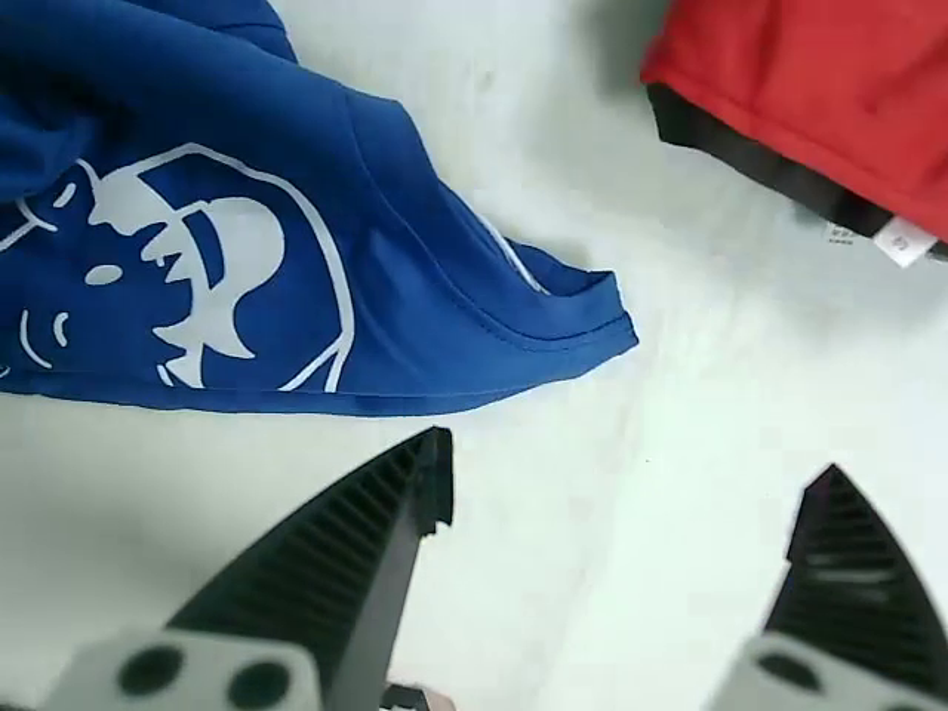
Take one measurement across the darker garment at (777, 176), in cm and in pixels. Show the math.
Actual span: about 8.0 cm
Opposite edges: (652, 106), (876, 233)
Span in pixels = sqrt((876 - 652)^2 + (233 - 106)^2) = 257 px
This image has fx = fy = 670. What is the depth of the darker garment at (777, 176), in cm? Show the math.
Depth = focal length * actual span / span in pixels = 670 * 8.0 / 257 = 20.9 cm
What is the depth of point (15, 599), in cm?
26.5
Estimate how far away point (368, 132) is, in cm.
19.2
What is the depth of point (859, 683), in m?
0.07
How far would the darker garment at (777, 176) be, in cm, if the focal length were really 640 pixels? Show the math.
Depth = focal length * actual span / span in pixels = 640 * 8.0 / 257 = 19.9 cm
